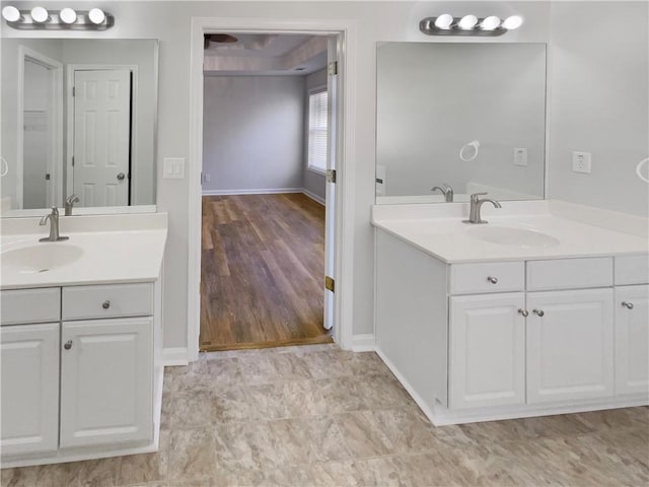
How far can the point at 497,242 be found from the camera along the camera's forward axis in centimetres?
295

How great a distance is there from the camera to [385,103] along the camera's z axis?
10.1 ft

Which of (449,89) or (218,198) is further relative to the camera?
(218,198)

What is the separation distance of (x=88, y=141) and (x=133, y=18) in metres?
0.65

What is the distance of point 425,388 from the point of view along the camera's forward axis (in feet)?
8.31

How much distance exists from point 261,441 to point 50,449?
0.78 metres

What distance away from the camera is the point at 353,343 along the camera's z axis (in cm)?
325

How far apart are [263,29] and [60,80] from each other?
3.43 feet

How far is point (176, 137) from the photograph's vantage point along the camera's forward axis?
9.57 feet

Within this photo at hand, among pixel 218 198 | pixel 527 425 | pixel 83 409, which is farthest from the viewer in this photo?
pixel 218 198

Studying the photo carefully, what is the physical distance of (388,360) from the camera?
9.93 feet

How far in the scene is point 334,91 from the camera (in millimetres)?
3236

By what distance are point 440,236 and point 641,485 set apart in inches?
49.4

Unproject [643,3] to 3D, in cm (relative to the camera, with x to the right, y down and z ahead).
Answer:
(143, -108, 253)

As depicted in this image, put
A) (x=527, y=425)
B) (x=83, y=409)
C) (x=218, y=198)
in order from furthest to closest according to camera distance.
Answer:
(x=218, y=198) > (x=527, y=425) > (x=83, y=409)

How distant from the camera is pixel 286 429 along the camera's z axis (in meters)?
2.38

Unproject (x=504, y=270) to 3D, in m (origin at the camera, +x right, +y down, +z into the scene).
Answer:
(0.73, 0.11, 2.29)

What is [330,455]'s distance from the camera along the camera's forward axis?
2189mm

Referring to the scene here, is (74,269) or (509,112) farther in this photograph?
(509,112)

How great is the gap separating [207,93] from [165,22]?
8.20 meters

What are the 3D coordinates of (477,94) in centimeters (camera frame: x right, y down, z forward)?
(86, -84, 320)

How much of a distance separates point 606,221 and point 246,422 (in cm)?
198

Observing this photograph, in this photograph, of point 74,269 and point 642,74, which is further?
point 642,74
